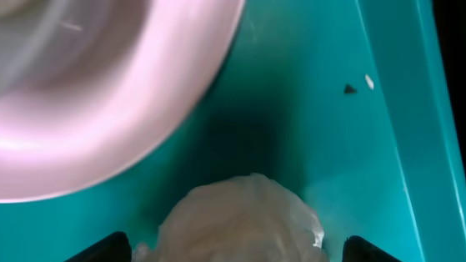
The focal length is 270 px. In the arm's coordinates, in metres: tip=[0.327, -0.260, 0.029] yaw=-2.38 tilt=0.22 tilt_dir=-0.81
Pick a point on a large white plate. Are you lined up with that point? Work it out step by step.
Large white plate: pixel (59, 134)
Going straight down, the gripper lands at: (234, 246)
Error right in the image ~ -0.073 m
Error up in the image ~ 0.035 m
Image right, in the arm's axes = (cos(yaw), sin(yaw)) = (cos(-2.38), sin(-2.38)) = (-0.724, -0.690)
Image up, in the arm's axes = (-sin(yaw), cos(yaw)) = (0.690, -0.724)
Move = error right * image right + error up * image up = -0.073 * (-0.724, -0.690) + 0.035 * (0.690, -0.724) = (0.077, 0.025) m
Target = tip + move = (0.327, -0.260) + (0.077, 0.025) = (0.404, -0.235) m
Distance to move = sqrt(0.077**2 + 0.025**2) = 0.081 m
Lined up (within 0.02 m)? 0.081 >= 0.02, so no
